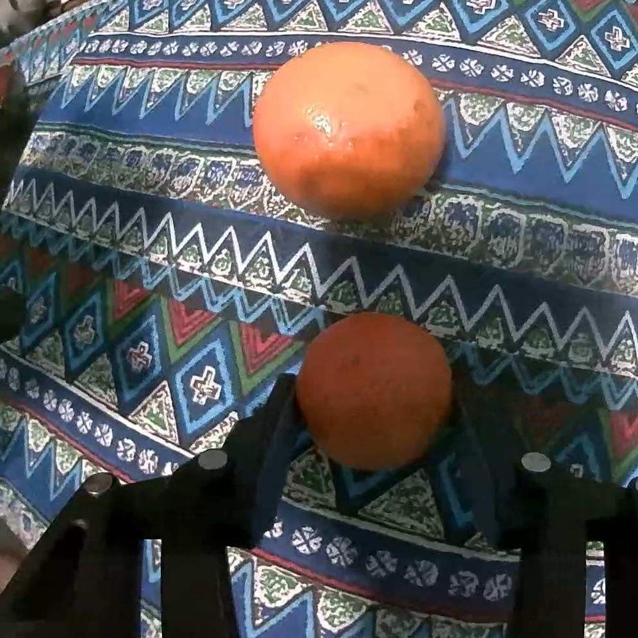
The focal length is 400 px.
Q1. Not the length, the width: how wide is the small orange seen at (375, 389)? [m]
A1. 0.042

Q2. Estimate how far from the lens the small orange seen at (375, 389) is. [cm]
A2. 9.5

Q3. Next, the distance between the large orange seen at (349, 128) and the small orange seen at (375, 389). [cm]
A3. 7.2

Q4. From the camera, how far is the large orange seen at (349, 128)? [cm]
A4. 10.7

